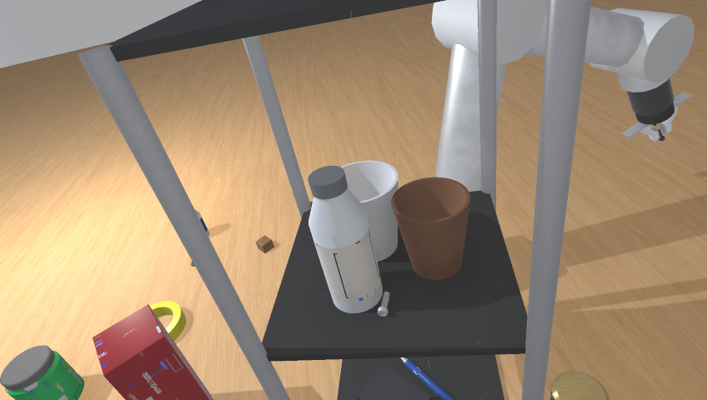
How far is the spot at pixel (69, 377) from where the picture was taken? A rough figure will do.
Roughly 69cm.
Can you estimate how far the bottle at (343, 242) is from the jar at (41, 377)? A rough figure will do.
Best guess: 62cm.
What distance is the bottle at (343, 242) from the camera at? A rough figure will do.
About 34cm.
The spot at pixel (548, 102) is less than 40cm from camera, true? Return a boolean.
true
What distance separates the bolt at (383, 305) from the camera? A rough figure will do.
38cm, roughly.
